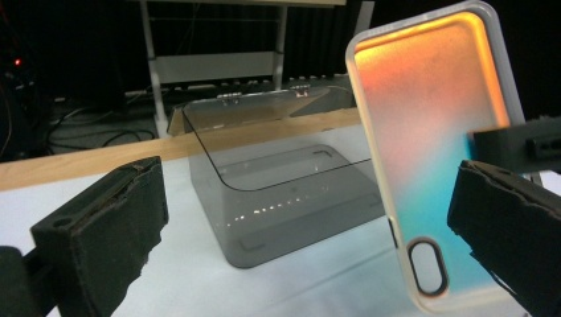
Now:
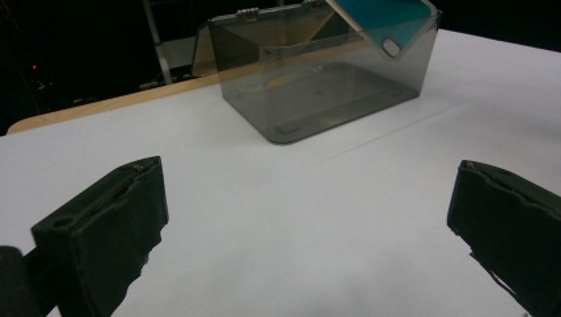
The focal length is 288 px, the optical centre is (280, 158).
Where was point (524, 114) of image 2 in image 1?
hidden
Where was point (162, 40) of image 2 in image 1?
[156, 54]
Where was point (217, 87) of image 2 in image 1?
[186, 163]
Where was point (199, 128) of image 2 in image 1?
hidden
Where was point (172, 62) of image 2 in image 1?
[164, 78]
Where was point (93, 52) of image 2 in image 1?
[82, 58]
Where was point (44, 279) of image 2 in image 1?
on the gripper
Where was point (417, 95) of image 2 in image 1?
hidden
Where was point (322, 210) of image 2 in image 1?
out of view
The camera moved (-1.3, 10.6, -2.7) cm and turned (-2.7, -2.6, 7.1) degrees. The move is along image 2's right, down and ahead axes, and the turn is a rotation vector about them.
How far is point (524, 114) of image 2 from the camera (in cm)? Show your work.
Match in image 1: hidden, so can't triangulate
Estimated depth ≈ 32.4 cm
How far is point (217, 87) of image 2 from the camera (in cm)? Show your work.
Match in image 1: (186, 163)
Lens distortion: small
Corrected for the turn = (186, 163) rotated by (2.7, 2.6, -7.1) degrees = (201, 160)
Shift in y = 160 − 87 = 73 px
Pixels from centre = 160 − 158 = 2 px
Depth = (focal length × move down − pixels from centre × move ahead) ÷ shift = (288 × 10.6 − 2 × (-2.7)) ÷ 73 = (3052.8 − (-5.4)) ÷ 73 = 3058.2 ÷ 73 = 41.9 cm
